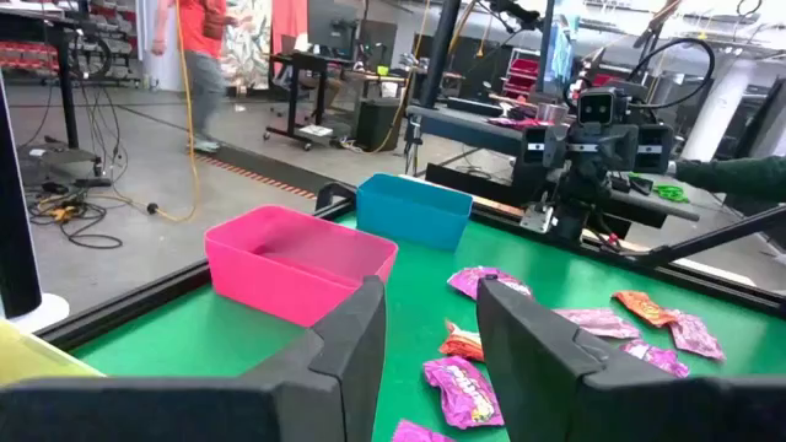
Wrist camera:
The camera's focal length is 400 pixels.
The distance between the camera and the pink bin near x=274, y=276 comes out to 38.8 cm.
The lateral and vertical move bringing the gripper in line with the magenta candy near x=470, y=407 is 5.2 cm right and 20.3 cm down.
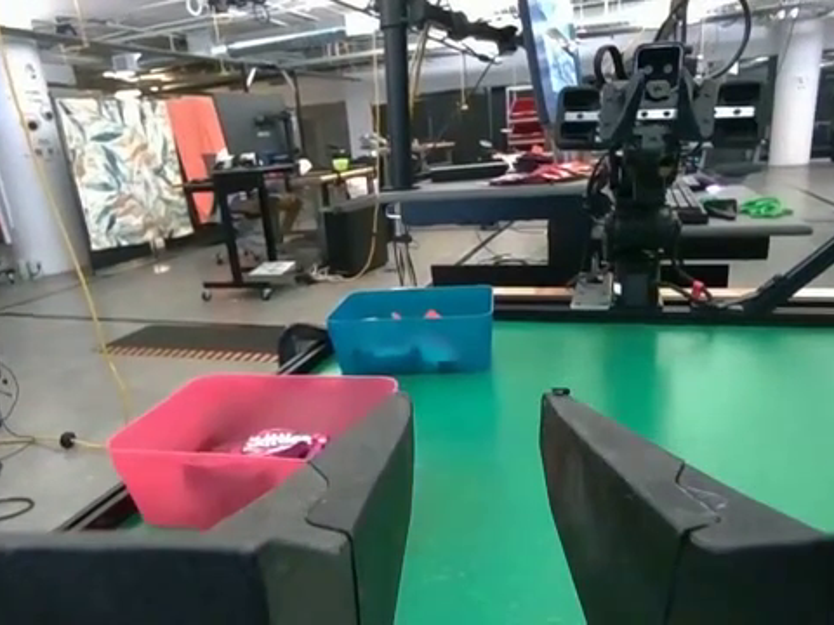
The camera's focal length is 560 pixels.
The distance between the camera and the pink-red bin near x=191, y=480 comes out to 36.7 cm.
The lateral and vertical move bringing the gripper in line with the pink-red bin is 16.5 cm left and 17.0 cm down.
